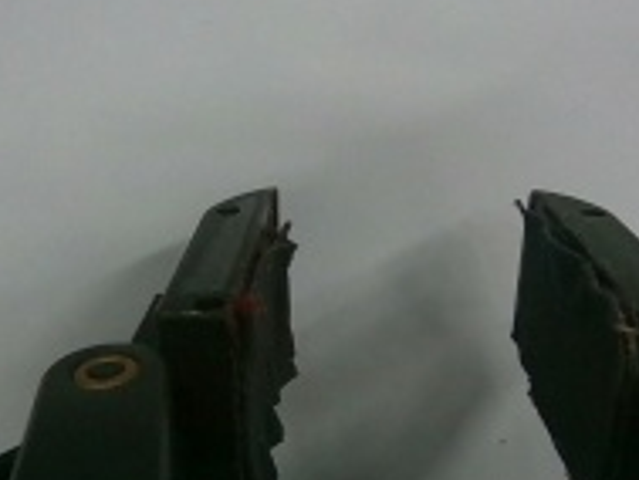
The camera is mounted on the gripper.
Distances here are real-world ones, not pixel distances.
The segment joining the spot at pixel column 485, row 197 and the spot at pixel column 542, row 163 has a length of 0.013 m.
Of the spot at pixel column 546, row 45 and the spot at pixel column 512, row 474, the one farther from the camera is the spot at pixel column 546, row 45.
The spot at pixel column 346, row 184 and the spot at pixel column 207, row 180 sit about 0.024 m from each other.
